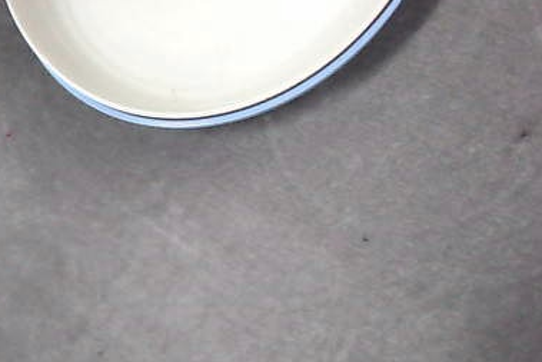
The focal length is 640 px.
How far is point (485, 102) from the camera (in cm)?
26.5
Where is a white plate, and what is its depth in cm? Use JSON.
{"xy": [183, 27], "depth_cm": 31.1}
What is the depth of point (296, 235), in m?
0.28
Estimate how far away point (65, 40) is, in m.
0.32
